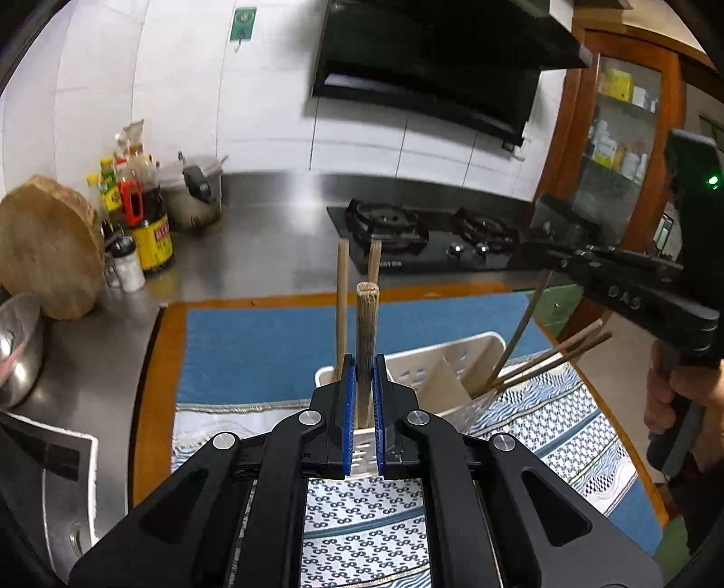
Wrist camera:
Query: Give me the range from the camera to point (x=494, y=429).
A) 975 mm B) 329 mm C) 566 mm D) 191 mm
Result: B
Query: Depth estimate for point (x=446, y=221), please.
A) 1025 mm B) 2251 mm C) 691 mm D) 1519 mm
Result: A
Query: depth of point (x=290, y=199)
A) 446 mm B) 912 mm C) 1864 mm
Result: B
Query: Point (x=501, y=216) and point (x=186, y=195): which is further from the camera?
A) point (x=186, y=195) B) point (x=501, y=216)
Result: B
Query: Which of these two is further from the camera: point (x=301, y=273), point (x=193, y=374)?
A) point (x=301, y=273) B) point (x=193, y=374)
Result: A
